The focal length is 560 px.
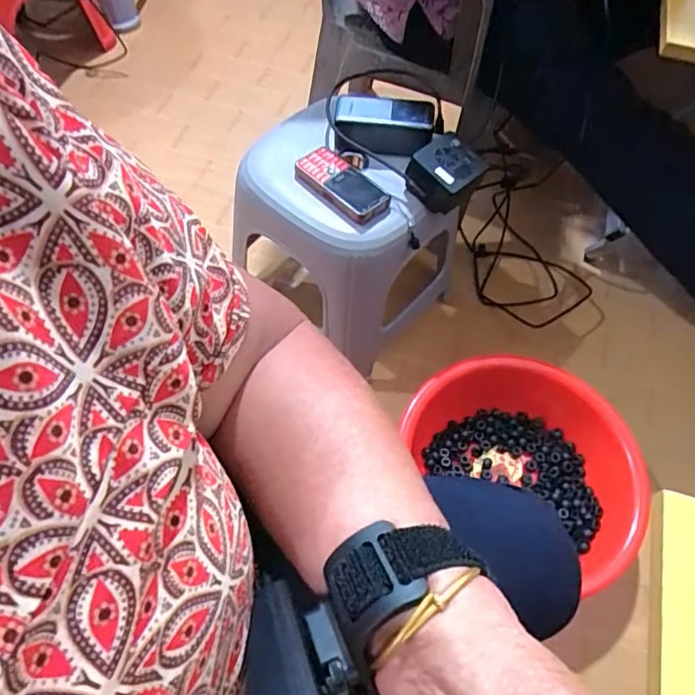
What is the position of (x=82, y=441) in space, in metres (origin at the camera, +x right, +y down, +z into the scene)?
(-0.073, 0.026, 0.153)

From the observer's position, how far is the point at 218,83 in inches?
48.24

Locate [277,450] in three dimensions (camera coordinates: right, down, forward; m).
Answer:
(-0.031, 0.045, 0.247)

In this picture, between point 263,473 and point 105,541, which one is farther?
point 263,473

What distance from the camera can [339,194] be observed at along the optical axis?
2.237 feet

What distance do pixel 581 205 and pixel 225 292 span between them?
1083 mm

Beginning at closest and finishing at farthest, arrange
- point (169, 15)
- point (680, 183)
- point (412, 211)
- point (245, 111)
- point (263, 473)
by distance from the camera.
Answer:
point (263, 473) → point (412, 211) → point (680, 183) → point (245, 111) → point (169, 15)

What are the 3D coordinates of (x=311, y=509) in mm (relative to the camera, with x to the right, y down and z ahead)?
(-15, 66, 228)

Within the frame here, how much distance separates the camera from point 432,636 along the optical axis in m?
0.176

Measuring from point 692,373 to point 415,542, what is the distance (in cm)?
94.3

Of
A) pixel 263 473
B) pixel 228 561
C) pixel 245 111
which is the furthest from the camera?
pixel 245 111

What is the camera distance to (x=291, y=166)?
0.716m

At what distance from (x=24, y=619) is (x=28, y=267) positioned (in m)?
0.089

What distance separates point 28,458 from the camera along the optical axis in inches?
5.53

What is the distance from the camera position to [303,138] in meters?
0.739

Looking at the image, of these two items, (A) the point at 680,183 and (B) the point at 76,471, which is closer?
(B) the point at 76,471

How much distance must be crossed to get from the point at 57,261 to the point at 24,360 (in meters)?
0.029

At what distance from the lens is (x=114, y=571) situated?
6.14 inches

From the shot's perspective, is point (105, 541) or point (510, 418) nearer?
point (105, 541)

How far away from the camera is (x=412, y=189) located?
697 millimetres

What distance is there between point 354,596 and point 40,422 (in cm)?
11.5

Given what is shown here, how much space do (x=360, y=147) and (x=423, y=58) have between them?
8.57 inches

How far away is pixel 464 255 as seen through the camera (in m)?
1.038
